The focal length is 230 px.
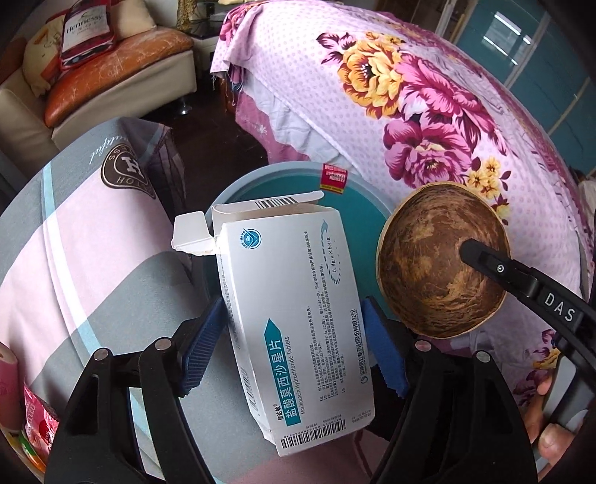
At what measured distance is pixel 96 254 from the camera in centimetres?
13.3

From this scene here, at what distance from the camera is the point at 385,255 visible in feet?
0.46

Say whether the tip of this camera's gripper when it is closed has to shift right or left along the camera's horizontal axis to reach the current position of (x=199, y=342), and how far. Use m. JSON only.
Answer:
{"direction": "left", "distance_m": 0.036}

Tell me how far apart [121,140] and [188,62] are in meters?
0.78

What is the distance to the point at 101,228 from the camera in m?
0.14

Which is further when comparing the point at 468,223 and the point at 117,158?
the point at 117,158

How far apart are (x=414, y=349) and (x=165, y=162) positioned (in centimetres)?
45.5

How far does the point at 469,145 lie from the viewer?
19.3cm

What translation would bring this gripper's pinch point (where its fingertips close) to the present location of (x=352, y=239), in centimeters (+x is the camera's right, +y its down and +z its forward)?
(9.0, -3.9, 19.6)

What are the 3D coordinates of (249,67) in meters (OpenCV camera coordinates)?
(-0.088, -0.363, 0.369)

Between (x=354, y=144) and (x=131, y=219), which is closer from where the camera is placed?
(x=131, y=219)

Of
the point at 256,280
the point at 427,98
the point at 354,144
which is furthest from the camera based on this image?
the point at 354,144

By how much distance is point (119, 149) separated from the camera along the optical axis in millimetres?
177

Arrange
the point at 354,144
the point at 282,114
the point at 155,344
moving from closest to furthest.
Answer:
the point at 155,344
the point at 354,144
the point at 282,114

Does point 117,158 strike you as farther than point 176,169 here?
No

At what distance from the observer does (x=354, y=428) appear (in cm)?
9.1

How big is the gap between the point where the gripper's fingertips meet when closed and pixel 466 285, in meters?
0.13

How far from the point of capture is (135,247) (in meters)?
0.14

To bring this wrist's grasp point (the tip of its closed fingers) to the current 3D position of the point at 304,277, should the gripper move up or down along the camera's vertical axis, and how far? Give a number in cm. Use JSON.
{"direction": "up", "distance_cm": 1.8}

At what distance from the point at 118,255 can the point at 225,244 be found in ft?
0.35

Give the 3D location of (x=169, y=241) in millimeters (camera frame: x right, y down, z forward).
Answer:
(-97, 0, 164)

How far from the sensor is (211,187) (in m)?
0.77

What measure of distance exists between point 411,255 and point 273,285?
106mm

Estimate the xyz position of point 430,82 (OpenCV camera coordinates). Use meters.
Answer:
(0.177, -0.203, 0.197)

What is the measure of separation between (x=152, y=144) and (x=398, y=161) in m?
0.37

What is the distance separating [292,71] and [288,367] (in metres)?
0.41

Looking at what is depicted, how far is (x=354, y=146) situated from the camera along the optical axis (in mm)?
331
